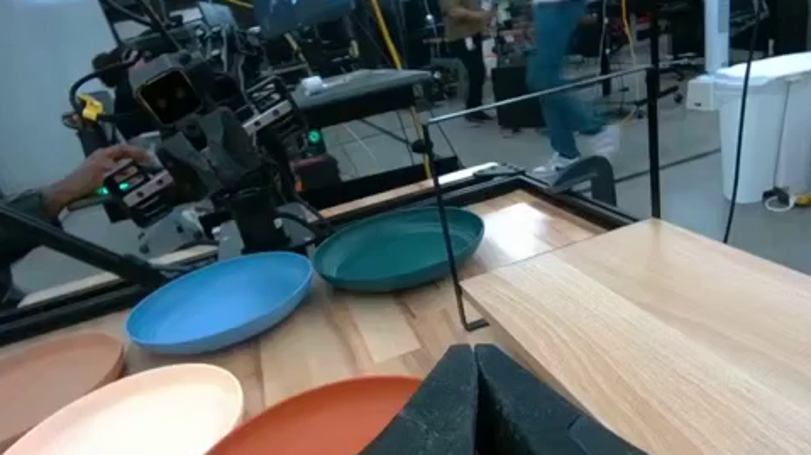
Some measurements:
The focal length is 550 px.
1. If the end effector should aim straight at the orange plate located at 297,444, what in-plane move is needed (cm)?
Translate 10.2 cm to the left and 19.0 cm down.
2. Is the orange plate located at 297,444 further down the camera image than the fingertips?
Yes.
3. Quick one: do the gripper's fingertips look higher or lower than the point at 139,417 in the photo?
In the photo, the gripper's fingertips appear higher than the point at 139,417.
